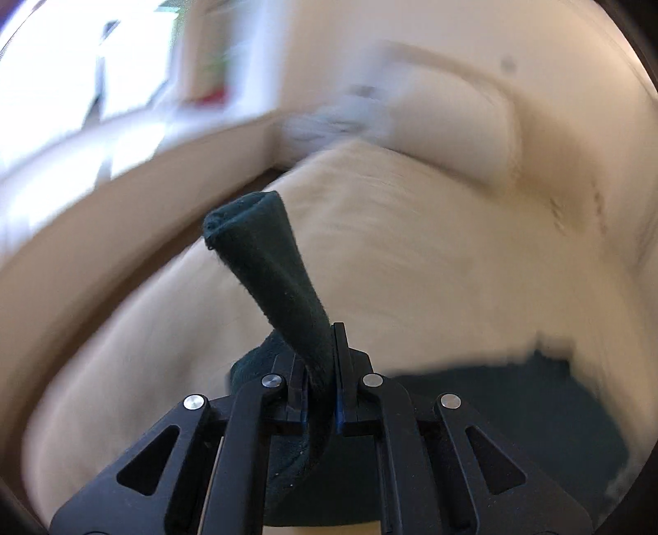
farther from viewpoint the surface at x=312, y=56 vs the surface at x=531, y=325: the surface at x=312, y=56
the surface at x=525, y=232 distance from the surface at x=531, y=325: 19.5 in
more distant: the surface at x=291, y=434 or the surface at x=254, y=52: the surface at x=254, y=52
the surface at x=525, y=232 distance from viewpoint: 25.7 in
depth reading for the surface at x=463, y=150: 30.0 in
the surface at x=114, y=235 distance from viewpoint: 28.0 in
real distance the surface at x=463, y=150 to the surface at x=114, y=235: 52.4 in
